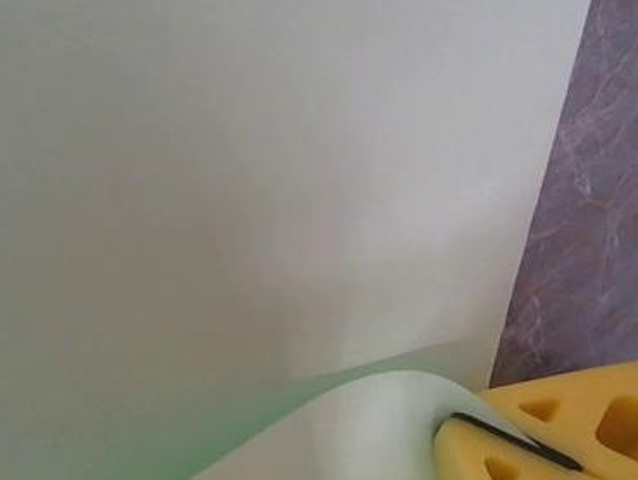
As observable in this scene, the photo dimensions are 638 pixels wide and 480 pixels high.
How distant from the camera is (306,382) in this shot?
97mm

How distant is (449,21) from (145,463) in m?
0.069

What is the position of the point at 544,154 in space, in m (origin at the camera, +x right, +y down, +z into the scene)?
(0.037, -0.014, 0.112)

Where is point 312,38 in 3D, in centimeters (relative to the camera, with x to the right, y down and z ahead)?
(-0.1, -2.3, 7.9)

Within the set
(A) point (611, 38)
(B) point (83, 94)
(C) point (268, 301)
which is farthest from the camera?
(A) point (611, 38)

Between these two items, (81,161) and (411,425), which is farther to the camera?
(411,425)

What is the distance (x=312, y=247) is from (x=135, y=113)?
0.030 meters

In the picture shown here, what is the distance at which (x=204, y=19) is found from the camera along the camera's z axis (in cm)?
7.0

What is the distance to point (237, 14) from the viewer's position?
7.2 centimetres

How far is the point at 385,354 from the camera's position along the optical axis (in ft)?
0.345

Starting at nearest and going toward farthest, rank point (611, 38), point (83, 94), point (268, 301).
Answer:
point (83, 94) < point (268, 301) < point (611, 38)

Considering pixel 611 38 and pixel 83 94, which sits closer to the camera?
pixel 83 94

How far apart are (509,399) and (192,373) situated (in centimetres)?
5.8

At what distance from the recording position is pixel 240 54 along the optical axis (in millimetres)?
74

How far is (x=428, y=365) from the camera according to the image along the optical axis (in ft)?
0.370

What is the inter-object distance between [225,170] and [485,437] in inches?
2.51

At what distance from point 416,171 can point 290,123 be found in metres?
0.023

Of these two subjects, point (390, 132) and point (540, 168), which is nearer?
point (390, 132)

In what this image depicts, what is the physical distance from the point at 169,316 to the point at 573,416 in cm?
6.9

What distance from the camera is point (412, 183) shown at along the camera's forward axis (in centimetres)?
9.6

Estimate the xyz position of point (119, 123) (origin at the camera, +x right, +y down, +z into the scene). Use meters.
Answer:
(-0.020, -0.012, 0.069)

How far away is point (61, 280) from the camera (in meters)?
0.071

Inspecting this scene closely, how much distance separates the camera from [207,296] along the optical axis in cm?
8.2
